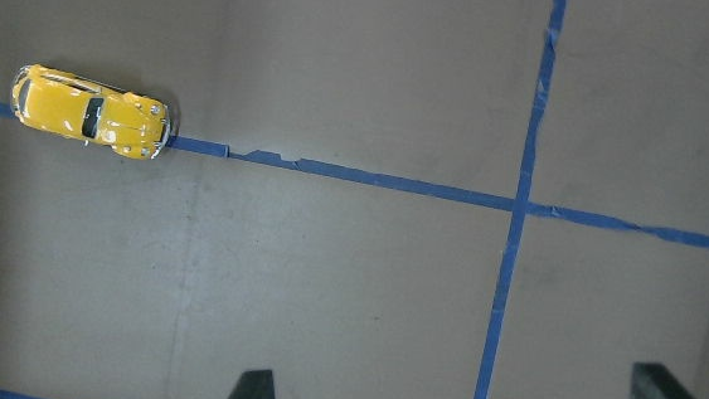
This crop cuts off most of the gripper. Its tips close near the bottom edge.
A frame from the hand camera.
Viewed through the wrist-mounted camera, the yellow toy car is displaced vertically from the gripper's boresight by 78 millimetres up.
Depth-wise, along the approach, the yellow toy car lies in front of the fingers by 271 millimetres.
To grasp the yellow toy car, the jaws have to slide left.
